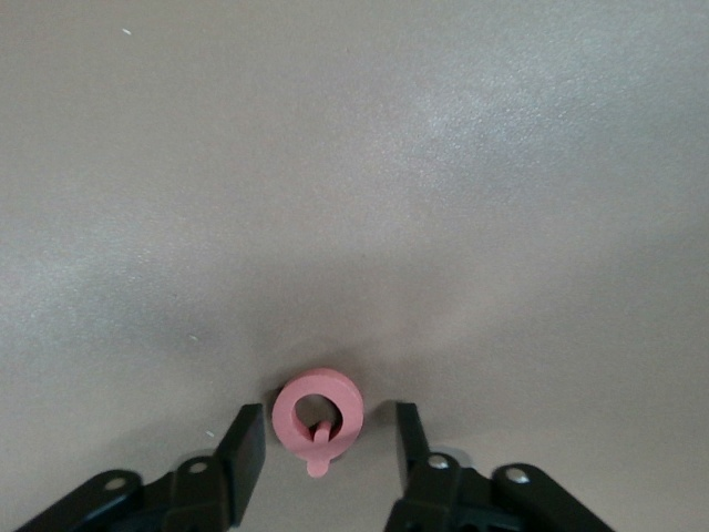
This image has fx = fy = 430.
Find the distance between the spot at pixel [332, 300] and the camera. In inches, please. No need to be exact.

6

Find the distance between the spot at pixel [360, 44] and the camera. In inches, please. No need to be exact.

6

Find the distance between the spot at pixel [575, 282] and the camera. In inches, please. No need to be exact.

6

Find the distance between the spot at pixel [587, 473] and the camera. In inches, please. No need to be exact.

6

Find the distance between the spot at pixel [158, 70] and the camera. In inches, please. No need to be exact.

6

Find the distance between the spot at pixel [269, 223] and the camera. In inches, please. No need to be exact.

6

